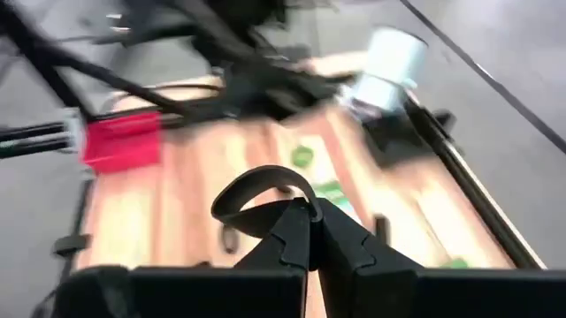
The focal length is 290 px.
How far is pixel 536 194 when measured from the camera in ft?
4.852

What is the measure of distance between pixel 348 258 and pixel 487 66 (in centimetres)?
271.2

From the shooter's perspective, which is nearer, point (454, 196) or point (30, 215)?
point (454, 196)

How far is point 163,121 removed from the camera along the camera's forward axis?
677 mm

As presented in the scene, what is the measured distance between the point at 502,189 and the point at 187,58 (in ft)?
7.739

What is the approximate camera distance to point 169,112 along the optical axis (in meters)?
0.673

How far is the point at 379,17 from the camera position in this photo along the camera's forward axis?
267.9cm

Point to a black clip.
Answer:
(256, 195)

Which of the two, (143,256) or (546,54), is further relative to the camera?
(546,54)

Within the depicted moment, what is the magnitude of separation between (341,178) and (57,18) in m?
3.465

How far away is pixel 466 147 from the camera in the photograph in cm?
169.3

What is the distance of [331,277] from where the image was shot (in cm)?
7.6

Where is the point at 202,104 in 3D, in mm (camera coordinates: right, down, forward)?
(-200, -138, 709)

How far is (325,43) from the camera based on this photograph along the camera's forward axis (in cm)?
241.9

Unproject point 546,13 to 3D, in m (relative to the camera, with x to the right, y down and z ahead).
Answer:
(2.408, -1.338, 2.609)

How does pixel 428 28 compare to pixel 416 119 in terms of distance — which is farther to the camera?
pixel 428 28

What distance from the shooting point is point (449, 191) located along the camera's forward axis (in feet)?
1.830

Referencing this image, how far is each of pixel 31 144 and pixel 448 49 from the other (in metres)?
2.695
